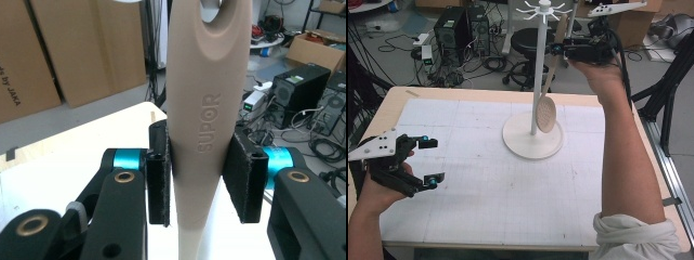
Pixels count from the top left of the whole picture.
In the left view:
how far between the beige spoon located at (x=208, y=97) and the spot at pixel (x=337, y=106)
1.74 metres
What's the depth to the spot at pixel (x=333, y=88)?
1.45 metres
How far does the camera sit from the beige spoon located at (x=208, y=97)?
0.07 metres
